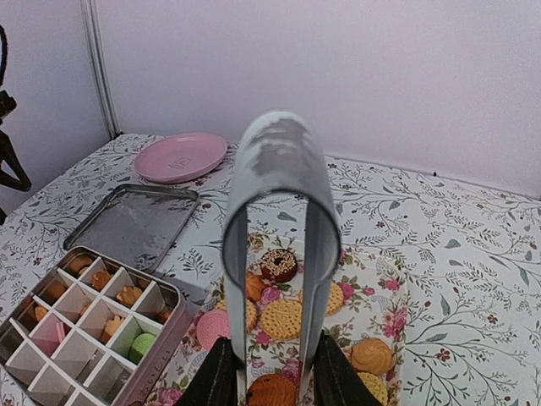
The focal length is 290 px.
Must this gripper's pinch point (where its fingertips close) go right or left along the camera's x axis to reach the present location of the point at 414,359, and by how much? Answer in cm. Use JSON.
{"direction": "right", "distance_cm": 14.5}

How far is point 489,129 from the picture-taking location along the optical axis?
44.7 cm

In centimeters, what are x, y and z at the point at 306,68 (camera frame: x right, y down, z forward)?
(6.9, -26.0, 52.1)

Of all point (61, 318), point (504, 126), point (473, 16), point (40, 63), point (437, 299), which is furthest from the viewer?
point (40, 63)

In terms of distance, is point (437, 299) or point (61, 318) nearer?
point (61, 318)

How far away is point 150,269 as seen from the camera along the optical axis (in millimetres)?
341

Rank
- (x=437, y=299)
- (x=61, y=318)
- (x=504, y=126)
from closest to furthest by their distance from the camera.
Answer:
(x=61, y=318) → (x=437, y=299) → (x=504, y=126)

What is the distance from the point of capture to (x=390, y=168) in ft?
1.767

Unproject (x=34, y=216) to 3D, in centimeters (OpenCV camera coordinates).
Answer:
(-48.1, 3.1, 44.7)

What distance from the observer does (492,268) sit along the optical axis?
0.318m

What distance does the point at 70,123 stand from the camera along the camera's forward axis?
64.0 cm

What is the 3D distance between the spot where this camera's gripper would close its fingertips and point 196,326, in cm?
21.0

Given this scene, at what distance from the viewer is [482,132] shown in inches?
17.98

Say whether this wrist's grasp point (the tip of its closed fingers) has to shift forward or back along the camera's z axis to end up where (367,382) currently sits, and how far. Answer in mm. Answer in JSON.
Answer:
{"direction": "forward", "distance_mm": 118}

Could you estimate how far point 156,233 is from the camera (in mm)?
405

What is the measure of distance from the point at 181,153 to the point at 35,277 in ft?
1.293

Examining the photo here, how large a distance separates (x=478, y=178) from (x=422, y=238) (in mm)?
283

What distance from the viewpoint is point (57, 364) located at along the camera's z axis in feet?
0.626

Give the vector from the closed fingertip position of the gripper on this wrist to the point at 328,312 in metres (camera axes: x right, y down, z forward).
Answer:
(0.058, 0.064, 0.189)

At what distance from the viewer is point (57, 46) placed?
525 millimetres

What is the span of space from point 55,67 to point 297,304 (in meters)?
0.783

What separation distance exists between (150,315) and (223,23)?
1.802ft

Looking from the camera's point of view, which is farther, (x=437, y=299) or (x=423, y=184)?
(x=423, y=184)

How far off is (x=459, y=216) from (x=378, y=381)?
12.80 inches

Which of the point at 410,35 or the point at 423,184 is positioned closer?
the point at 410,35

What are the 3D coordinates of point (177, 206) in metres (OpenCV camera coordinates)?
(-0.155, 0.010, 0.457)

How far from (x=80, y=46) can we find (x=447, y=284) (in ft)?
3.161
